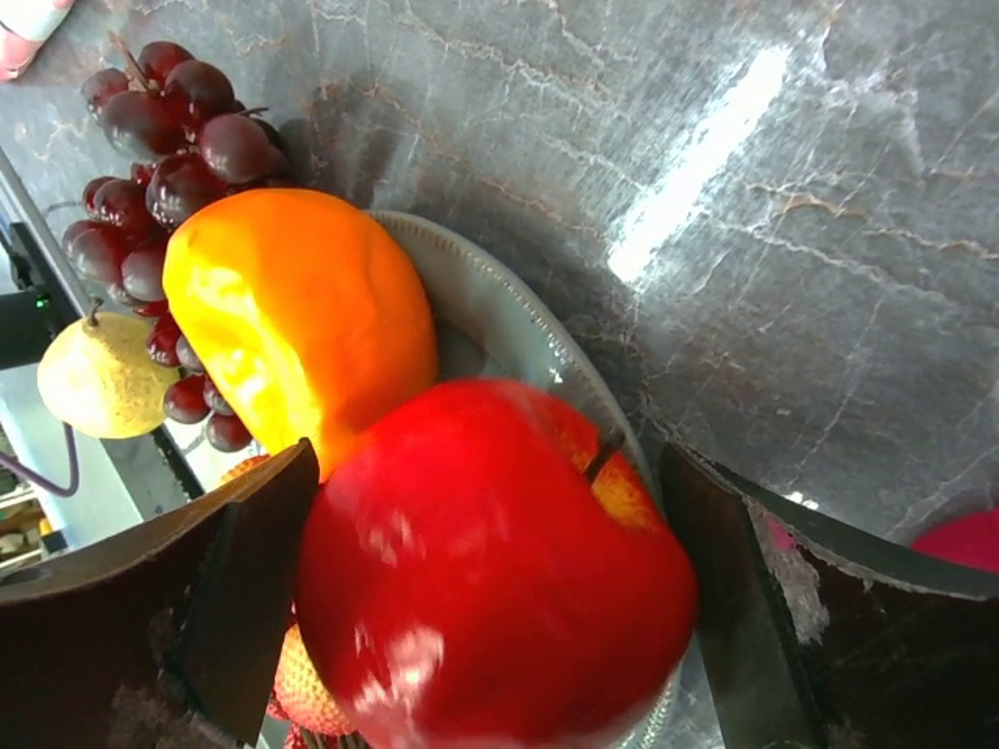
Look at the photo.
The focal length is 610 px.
> How far laterally do the gripper fingers have to travel to be aligned with the red apple located at x=492, y=578? Answer in a sentence.
My estimate is 1 millimetre to the right.
